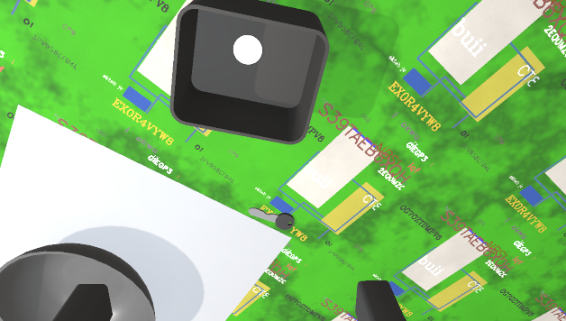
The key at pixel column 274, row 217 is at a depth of 39 cm.
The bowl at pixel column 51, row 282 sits 43 cm from the camera.
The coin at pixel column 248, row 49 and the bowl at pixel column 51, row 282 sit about 33 cm from each other.
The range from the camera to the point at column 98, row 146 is 36 cm.
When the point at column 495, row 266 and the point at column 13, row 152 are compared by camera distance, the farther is the point at column 495, row 266.
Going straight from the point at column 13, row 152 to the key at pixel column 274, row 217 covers 25 cm.
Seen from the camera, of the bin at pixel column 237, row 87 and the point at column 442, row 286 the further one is the point at column 442, row 286.
